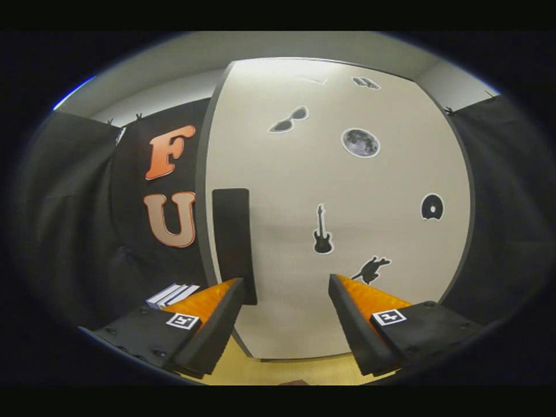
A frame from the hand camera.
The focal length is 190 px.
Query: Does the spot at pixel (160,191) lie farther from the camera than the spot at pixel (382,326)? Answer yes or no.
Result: yes
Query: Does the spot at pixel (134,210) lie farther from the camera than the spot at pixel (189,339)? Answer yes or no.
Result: yes
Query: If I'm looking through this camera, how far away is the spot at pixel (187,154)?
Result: 80.6 centimetres
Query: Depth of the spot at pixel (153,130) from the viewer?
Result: 87.3 centimetres
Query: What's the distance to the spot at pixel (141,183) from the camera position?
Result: 82.3 centimetres
